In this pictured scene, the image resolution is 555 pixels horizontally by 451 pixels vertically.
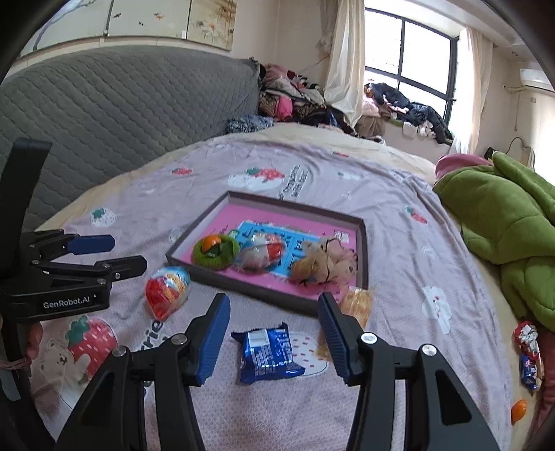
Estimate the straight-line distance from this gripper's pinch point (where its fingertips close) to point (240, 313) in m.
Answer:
0.152

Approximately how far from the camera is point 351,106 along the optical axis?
73.71 inches

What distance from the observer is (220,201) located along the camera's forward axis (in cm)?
44.0

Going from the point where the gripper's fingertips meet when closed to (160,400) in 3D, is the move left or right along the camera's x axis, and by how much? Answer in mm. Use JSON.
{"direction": "left", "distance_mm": 36}

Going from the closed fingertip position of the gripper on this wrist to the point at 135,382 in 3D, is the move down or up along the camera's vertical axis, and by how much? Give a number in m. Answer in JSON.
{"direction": "down", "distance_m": 0.017}

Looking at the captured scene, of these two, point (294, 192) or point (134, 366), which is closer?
point (134, 366)

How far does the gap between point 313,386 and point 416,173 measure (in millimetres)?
1082

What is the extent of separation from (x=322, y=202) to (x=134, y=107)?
81.2cm

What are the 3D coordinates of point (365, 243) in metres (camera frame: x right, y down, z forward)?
(0.160, 0.001, 0.355)

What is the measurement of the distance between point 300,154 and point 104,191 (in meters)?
0.716

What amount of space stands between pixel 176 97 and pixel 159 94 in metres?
0.111

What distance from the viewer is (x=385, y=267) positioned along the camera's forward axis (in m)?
0.345

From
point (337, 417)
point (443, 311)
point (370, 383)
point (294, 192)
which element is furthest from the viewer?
point (294, 192)

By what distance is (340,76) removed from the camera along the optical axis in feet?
5.718

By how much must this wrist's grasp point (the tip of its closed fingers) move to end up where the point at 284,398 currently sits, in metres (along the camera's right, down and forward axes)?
(0.008, 0.123, 0.047)

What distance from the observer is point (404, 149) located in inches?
84.71

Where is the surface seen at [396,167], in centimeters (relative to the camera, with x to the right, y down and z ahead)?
(60.6, -37.9, 89.6)

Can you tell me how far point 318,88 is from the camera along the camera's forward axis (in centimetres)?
191.4

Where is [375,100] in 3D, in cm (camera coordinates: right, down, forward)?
(125.5, -178.7, 201.9)

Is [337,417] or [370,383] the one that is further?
[337,417]

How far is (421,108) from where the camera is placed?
186.1cm

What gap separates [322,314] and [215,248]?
238 millimetres

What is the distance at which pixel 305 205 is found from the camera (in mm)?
433

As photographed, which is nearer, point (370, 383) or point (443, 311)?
point (370, 383)

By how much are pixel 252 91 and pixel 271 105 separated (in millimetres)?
224

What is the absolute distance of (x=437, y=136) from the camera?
6.019 ft

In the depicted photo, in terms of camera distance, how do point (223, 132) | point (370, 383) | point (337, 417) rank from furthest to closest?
1. point (223, 132)
2. point (337, 417)
3. point (370, 383)
